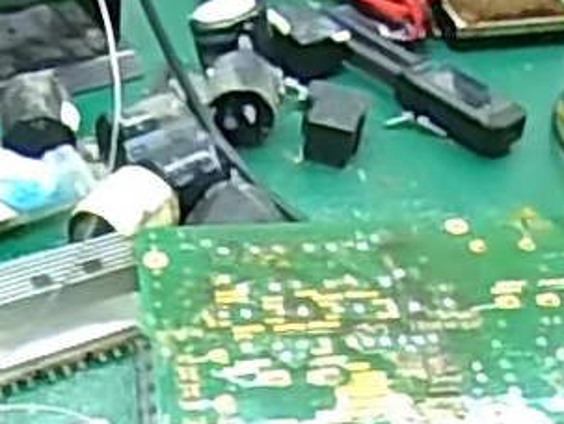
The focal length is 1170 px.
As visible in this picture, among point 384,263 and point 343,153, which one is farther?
point 343,153

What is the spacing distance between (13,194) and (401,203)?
0.517 ft

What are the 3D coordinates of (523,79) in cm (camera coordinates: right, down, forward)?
(11.7, -6.4, 58.0)

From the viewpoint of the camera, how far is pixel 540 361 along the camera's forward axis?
369 mm

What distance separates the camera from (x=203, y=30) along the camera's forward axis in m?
0.528

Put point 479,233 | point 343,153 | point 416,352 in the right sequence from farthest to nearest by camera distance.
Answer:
point 343,153
point 479,233
point 416,352

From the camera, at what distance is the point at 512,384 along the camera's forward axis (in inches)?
14.18

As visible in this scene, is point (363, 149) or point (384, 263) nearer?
point (384, 263)

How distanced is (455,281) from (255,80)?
15.1 centimetres

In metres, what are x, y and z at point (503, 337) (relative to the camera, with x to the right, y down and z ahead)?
(0.071, 0.040, 0.377)

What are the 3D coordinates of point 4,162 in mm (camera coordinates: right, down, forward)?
(-111, -20, 470)

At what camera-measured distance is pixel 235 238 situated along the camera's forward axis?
408 millimetres

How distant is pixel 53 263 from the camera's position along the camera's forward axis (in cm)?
39.8

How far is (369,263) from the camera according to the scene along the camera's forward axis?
1.319ft

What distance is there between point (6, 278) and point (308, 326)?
4.04 inches

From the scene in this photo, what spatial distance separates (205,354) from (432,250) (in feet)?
0.316

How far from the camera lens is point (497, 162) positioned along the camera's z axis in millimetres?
532

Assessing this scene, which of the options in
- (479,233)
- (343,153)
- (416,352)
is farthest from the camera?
(343,153)

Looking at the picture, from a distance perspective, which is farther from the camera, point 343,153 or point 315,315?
point 343,153

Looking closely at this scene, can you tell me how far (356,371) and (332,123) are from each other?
0.545ft

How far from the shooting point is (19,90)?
1.550ft

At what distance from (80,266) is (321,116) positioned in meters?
0.149

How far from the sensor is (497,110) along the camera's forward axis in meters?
0.524
